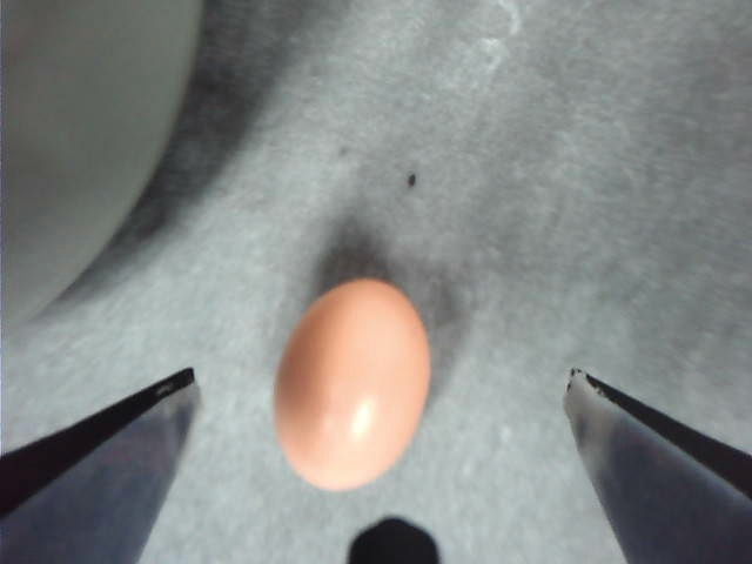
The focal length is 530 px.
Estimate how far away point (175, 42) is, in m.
0.136
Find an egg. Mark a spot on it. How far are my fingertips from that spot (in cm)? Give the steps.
Where the fingertips would meet: pixel (384, 382), depth ≈ 13.4 cm
Egg: pixel (354, 381), depth ≈ 13.9 cm
Ahead = object depth - fingertip depth = 13.9 - 13.4 = 0.5 cm
Right of the fingertips ≈ -0.8 cm
Down from the fingertips ≈ 0.1 cm
Straight-line distance = sqrt(ahead^2 + right^2 + down^2) = sqrt(0.5^2 + (-0.8)^2 + 0.1^2) = 0.9 cm
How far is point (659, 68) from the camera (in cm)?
16.5
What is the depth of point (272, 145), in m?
0.176
